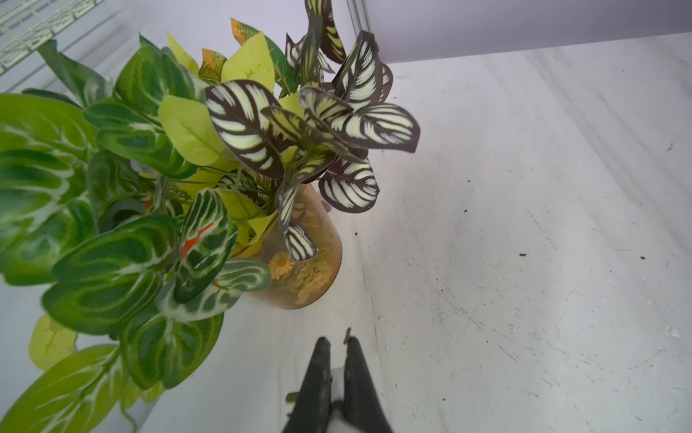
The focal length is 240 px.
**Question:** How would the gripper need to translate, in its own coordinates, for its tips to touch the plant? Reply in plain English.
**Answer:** To get to the plant: 9.2 centimeters to the left, 3.0 centimeters up and 2.4 centimeters forward.

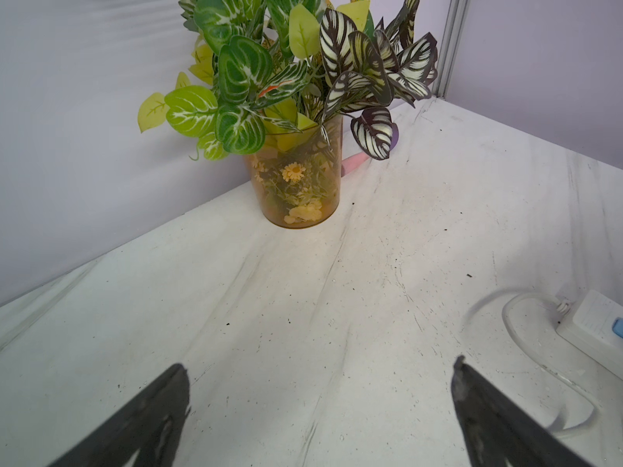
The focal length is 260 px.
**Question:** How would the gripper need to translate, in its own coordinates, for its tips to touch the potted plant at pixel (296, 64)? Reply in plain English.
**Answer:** To get to the potted plant: 2.3 centimeters to the left, 10.6 centimeters up and 20.6 centimeters forward.

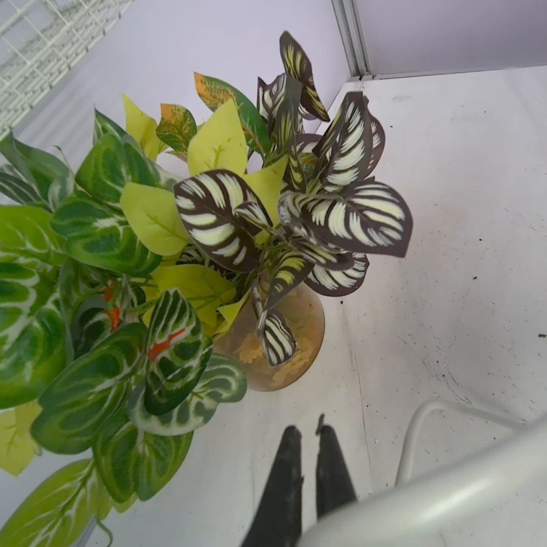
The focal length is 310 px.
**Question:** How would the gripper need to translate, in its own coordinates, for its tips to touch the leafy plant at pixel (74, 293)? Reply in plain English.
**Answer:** To get to the leafy plant at pixel (74, 293): 11.5 centimeters to the left, 1.1 centimeters up and 6.6 centimeters forward.

